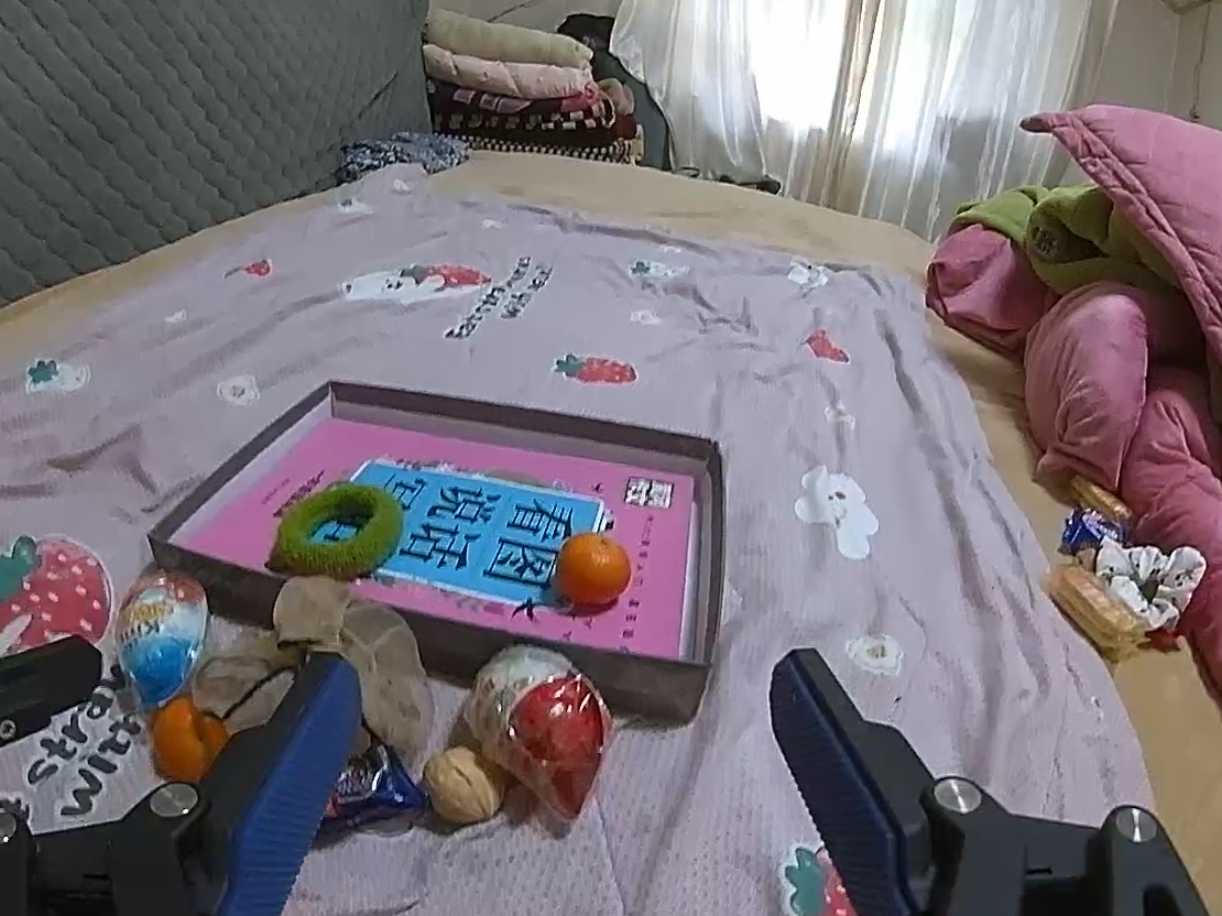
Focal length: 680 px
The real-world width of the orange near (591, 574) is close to 3.9 cm.
